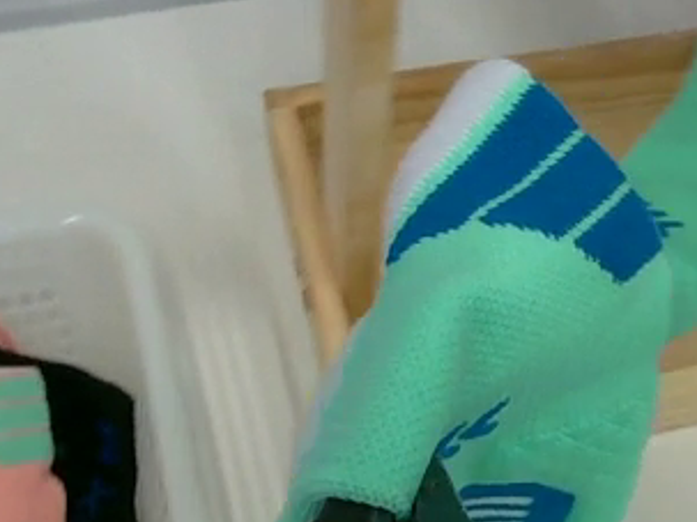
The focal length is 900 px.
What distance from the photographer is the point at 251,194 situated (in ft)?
1.83

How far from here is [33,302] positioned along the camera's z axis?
1.470 ft

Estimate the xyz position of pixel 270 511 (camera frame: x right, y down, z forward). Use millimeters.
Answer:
(-40, 128, 451)

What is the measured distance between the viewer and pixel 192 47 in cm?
62.5

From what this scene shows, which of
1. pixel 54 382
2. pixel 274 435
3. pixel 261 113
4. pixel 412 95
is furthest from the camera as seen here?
pixel 261 113

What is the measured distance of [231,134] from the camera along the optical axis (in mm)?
584

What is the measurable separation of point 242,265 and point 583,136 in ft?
1.25

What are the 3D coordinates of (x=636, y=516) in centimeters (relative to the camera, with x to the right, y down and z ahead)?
(15.0, 13.3, 45.2)

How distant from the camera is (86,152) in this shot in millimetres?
574

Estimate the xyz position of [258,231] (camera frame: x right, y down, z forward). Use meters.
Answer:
(-0.053, -0.017, 0.545)

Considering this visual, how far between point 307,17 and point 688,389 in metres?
0.37

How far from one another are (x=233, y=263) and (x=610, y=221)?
39.3 centimetres

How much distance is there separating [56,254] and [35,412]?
0.261 feet

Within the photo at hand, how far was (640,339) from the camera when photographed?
0.16 metres

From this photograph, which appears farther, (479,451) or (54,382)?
(54,382)

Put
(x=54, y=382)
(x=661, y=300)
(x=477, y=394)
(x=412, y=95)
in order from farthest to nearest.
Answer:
(x=412, y=95), (x=54, y=382), (x=661, y=300), (x=477, y=394)

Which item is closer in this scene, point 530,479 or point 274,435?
point 530,479

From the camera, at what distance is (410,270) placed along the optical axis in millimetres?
143

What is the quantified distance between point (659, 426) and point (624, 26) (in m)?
0.31

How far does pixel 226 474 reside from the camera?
0.46 m

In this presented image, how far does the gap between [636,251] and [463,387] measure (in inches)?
1.77

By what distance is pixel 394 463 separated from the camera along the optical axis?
12.0 centimetres

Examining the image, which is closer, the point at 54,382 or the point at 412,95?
the point at 54,382
